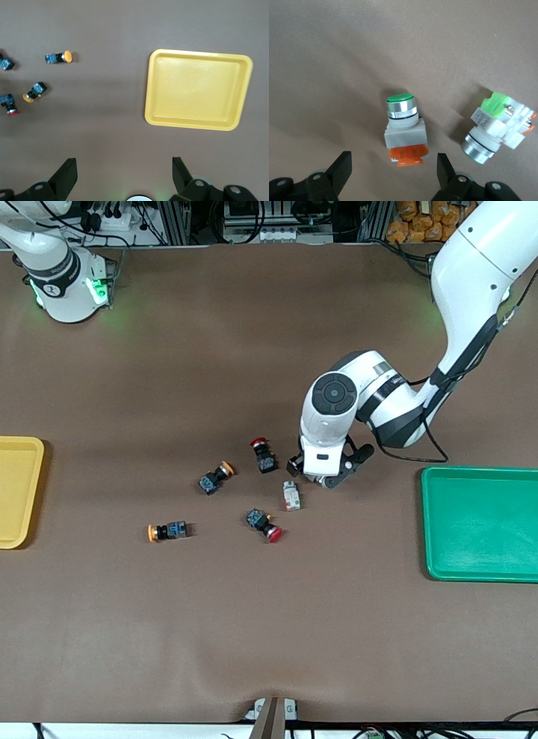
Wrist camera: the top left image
Give your best guess for how wide the yellow tray @ 197,121 is.

Roughly 0.340 m

Give me the depth of the yellow tray @ 197,121.

Roughly 0.595 m

